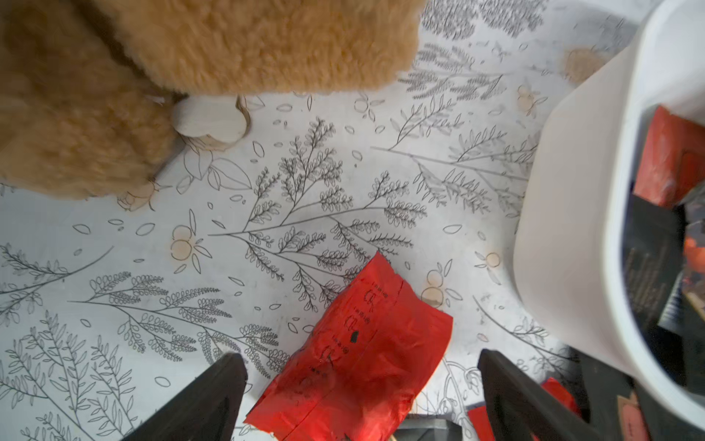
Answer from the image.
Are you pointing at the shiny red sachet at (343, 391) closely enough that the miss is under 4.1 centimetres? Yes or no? yes
